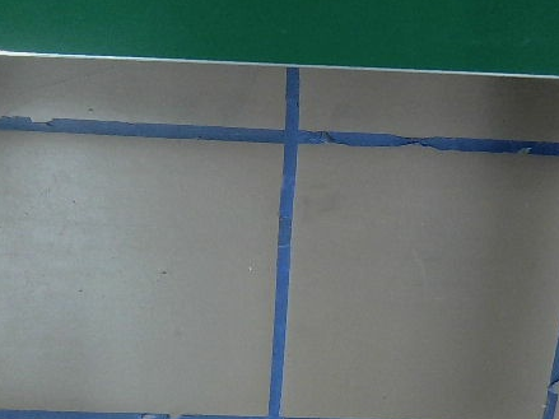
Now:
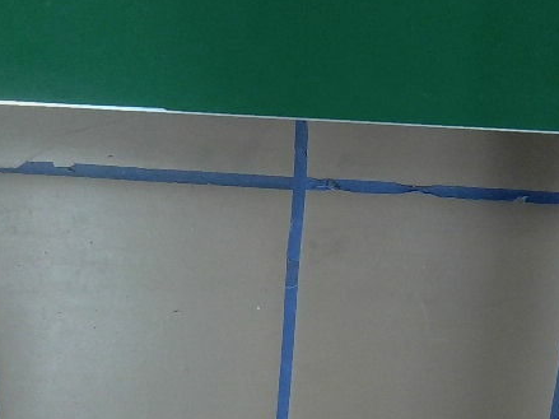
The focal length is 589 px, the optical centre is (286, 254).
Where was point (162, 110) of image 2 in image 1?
[147, 58]
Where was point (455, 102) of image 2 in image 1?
[455, 44]
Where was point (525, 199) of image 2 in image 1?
[528, 150]
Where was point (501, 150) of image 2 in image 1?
[503, 99]
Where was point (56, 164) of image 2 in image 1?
[34, 120]
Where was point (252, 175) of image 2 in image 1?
[241, 128]
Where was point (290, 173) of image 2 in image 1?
[282, 126]
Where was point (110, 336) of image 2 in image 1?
[97, 299]
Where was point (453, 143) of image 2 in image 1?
[454, 91]
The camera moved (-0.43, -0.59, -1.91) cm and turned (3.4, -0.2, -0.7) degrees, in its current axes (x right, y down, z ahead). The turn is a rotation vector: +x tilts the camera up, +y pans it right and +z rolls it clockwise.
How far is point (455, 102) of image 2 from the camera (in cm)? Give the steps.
In image 1: (455, 44)
Lens distortion: small
With the camera's turn undone = (455, 44) rotated by (-3.4, 0.2, 0.7) degrees = (456, 84)
Parallax in y = 84 - 102 = -18 px
Pixels from centre = 84 - 254 = -170 px
Depth = (focal length * move down - pixels from centre * move ahead) / parallax = (589 * (-0.59) - (-170) * (-1.91)) / (-18) = (-347.51 - 324.7) / (-18) = -672.21 / (-18) = 37.3 cm
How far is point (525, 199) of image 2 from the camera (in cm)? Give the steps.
In image 1: (528, 150)
Lens distortion: small
With the camera's turn undone = (528, 150) rotated by (-3.4, 0.2, 0.7) degrees = (529, 189)
Parallax in y = 189 - 199 = -10 px
Pixels from centre = 189 - 254 = -65 px
Depth = (focal length * move down - pixels from centre * move ahead) / parallax = (589 * (-0.59) - (-65) * (-1.91)) / (-10) = (-347.51 - 124.15) / (-10) = -471.66 / (-10) = 47.2 cm
